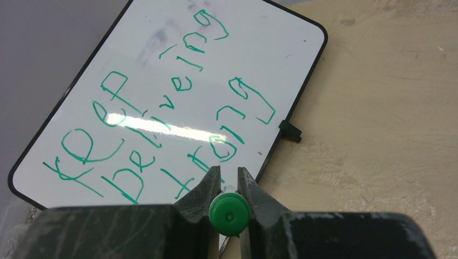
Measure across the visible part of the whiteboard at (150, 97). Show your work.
True size ~ 29.5 cm
Edge pixels: (91, 56), (259, 173)
Size in pixels = sqrt((259 - 91)**2 + (173 - 56)**2) = 205 px
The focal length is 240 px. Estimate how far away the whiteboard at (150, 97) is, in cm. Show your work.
Distance = focal length * true size / size in pixels = 240 * 29.5 / 205 = 34.5 cm
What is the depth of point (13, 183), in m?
0.306
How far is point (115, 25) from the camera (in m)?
0.349
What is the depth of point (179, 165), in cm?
31.4
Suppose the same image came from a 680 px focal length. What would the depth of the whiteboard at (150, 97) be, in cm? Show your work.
Distance = focal length * true size / size in pixels = 680 * 29.5 / 205 = 97.9 cm
